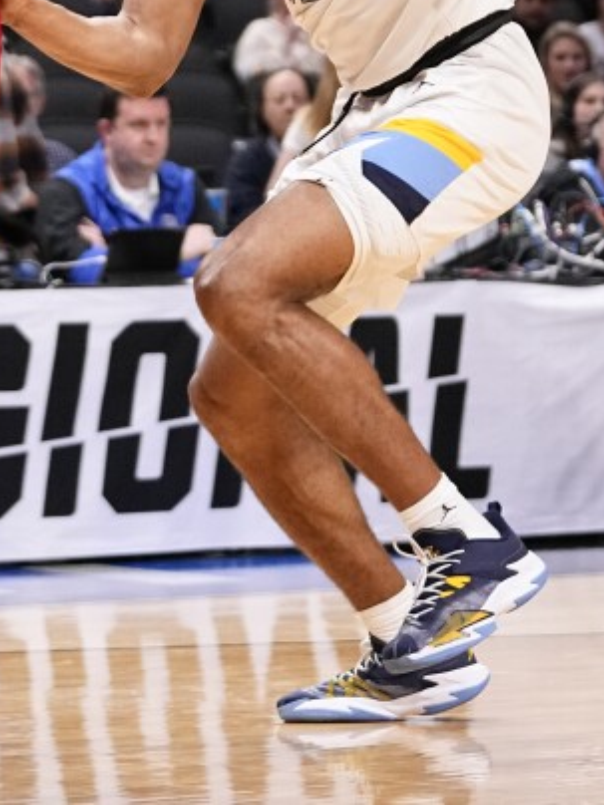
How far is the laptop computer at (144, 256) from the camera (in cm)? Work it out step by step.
Opposite edges: (105, 262), (182, 262)
Physical size ≈ 25.5 cm
Size in pixels = 182 - 105 = 77 px
Focal length ≈ 2540 px
Distance from the camera = focal length * physical size / size in pixels = 2540 * 25.5 / 77 = 841.2 cm
